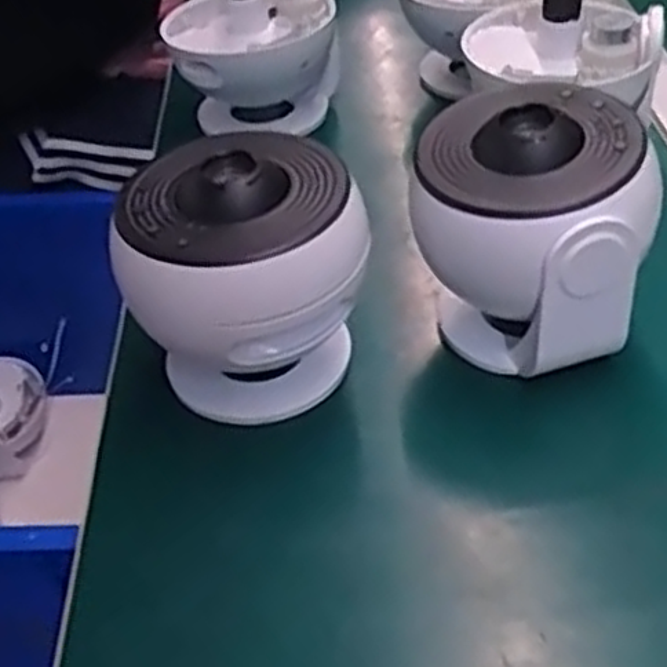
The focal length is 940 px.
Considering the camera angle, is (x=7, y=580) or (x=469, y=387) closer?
(x=469, y=387)

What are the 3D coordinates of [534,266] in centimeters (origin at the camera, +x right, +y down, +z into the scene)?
(8.6, -2.9, 40.2)

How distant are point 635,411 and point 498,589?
0.394 feet

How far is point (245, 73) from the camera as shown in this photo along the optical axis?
605 millimetres

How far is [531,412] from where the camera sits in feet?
1.461

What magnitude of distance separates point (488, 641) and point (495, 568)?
30 mm

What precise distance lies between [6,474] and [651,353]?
2.510 feet

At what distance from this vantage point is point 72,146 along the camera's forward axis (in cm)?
100.5

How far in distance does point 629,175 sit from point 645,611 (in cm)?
17.8

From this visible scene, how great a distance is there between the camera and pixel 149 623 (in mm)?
379

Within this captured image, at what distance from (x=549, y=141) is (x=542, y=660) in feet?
0.707

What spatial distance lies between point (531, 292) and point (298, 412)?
0.416 ft

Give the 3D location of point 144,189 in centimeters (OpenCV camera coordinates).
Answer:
(-8.4, -6.4, 41.6)

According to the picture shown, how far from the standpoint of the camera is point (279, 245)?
1.280 feet

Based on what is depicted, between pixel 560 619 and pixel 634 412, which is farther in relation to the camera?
pixel 634 412

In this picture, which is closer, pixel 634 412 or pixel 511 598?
pixel 511 598

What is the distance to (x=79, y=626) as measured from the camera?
15.01 inches

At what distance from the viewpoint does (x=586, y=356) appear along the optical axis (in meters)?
0.449

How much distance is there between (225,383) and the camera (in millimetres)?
467

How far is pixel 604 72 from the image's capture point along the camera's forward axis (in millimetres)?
542

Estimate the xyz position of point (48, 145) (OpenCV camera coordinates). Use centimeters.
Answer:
(-30.4, -20.2, 100.3)

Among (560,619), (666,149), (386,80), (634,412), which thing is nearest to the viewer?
(560,619)

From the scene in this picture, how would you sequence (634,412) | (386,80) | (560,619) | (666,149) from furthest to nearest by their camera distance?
(386,80) → (666,149) → (634,412) → (560,619)
